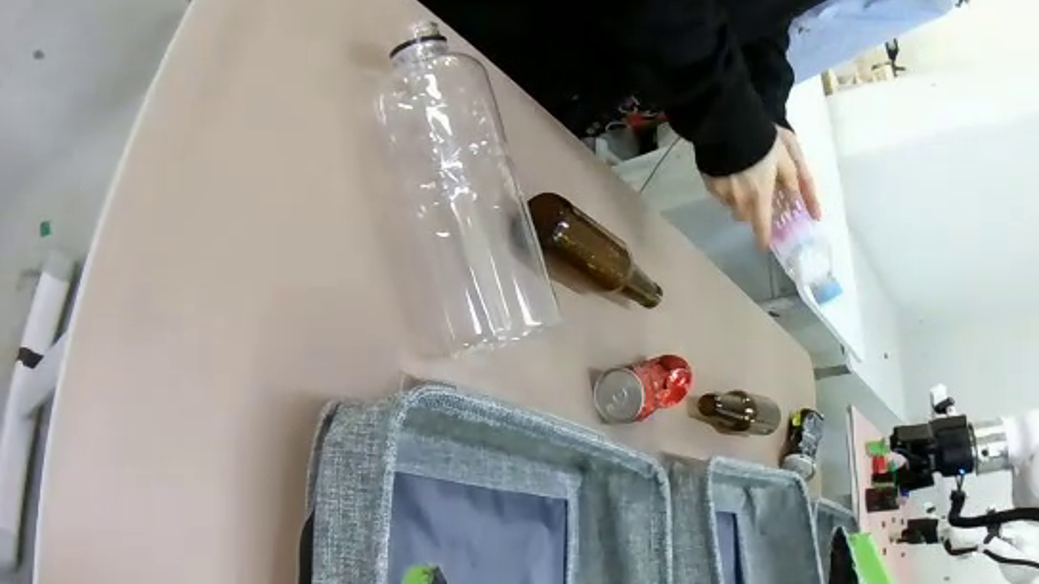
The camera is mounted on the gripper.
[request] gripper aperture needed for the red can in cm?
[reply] 4.8cm, roughly.
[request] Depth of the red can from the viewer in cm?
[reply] Roughly 60.7cm from the viewpoint.
